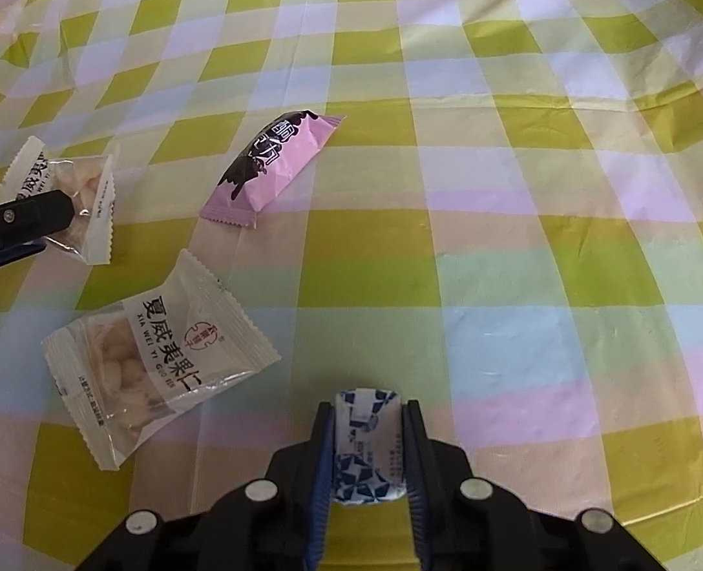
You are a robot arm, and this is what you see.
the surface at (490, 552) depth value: 2.2 inches.
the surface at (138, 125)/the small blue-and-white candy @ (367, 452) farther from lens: The surface at (138, 125).
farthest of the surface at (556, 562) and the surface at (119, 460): The surface at (119, 460).
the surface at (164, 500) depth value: 4.3 inches.
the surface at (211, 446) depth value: 4.8 inches.
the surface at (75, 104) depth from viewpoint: 11.9 inches.
